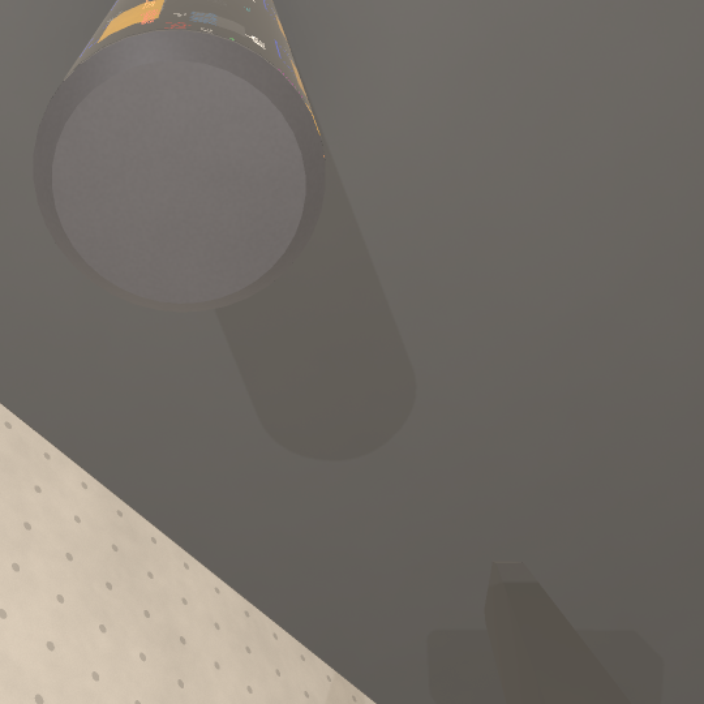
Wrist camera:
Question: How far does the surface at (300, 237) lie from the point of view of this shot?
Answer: Approximately 15.8 centimetres

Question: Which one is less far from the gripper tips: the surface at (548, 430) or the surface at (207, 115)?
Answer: The surface at (207, 115)

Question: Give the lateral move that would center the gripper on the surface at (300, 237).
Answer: 1.5 centimetres right

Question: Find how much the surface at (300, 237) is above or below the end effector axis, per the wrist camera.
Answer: 3.5 centimetres up

